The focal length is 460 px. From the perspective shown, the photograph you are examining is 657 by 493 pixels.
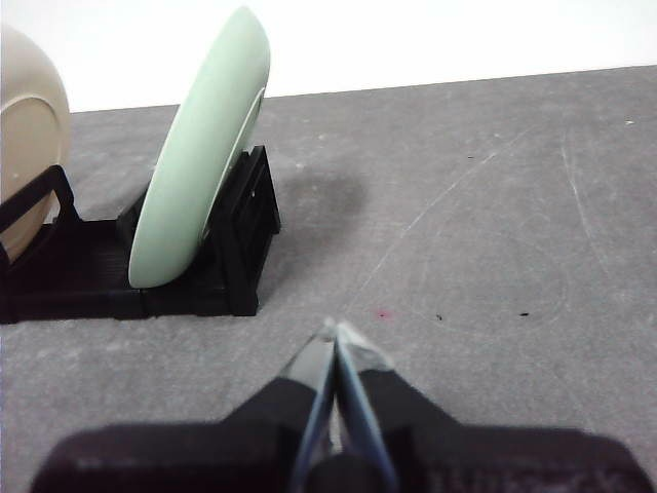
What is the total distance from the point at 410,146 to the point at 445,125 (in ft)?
0.234

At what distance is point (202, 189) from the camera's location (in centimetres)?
24.7

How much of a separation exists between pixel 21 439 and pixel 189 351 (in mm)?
100

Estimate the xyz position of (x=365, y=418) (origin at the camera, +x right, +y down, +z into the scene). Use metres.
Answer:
(0.005, 0.032, 0.084)

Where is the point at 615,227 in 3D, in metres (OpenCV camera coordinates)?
(0.218, -0.014, 0.364)

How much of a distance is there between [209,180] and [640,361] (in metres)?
0.257

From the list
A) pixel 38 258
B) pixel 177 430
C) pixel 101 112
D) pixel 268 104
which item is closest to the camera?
pixel 177 430

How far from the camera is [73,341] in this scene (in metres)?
0.321

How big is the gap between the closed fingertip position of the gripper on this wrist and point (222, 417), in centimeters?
15.5

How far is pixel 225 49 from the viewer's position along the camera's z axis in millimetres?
242

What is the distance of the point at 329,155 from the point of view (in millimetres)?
541

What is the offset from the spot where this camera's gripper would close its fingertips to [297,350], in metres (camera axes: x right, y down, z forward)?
(-0.025, 0.041, 0.158)

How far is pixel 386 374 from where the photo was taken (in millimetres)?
99

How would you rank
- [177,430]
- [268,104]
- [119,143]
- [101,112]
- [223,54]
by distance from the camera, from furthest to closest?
[101,112]
[268,104]
[119,143]
[223,54]
[177,430]

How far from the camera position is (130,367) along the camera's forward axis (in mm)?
295

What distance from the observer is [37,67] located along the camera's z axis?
1.078ft

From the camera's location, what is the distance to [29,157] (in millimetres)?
351

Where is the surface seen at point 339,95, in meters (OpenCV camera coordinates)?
(0.004, -0.238, 0.735)

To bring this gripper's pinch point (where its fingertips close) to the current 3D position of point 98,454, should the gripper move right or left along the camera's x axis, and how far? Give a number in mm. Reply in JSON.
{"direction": "left", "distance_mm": 27}

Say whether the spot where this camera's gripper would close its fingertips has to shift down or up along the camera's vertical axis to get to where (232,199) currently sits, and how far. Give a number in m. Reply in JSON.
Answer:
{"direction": "up", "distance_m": 0.054}

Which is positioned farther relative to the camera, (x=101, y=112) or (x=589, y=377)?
(x=101, y=112)

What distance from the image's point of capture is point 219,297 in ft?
1.051

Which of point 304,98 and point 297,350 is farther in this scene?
point 304,98

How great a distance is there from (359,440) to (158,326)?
268 millimetres

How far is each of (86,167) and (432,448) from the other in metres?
0.638

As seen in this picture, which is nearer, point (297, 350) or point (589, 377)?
point (589, 377)

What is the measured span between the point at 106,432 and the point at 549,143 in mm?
532
